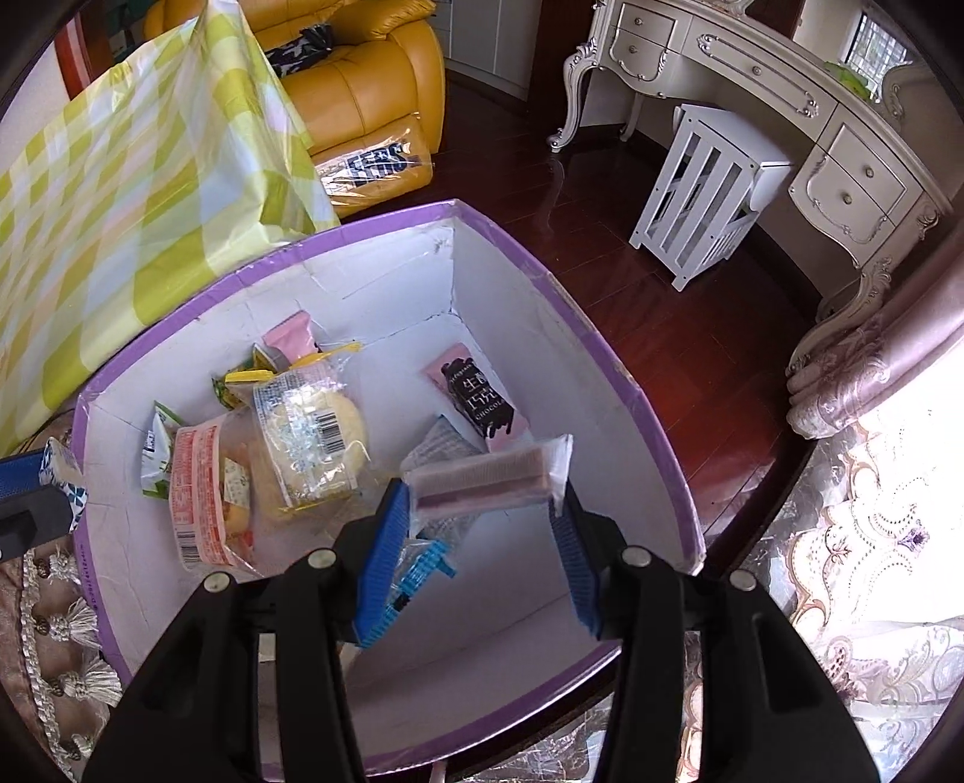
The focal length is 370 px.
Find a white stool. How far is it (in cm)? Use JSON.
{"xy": [705, 199], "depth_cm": 69.8}
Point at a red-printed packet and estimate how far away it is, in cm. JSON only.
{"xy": [201, 488], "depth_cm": 18.4}
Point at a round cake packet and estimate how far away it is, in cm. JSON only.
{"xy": [314, 439], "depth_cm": 20.6}
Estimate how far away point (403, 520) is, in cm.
10.5
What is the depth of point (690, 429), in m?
0.787
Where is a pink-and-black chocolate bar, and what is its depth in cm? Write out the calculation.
Position in the image: (475, 397)
Edges: (460, 412), (492, 387)
Size in pixels = √((492 - 460)² + (412 - 387)²) = 41 px
Actual size ≈ 2.8 cm
Depth = focal length · actual size / size in pixels = 370 · 2.8 / 41 = 25.3 cm
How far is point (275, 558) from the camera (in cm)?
21.2
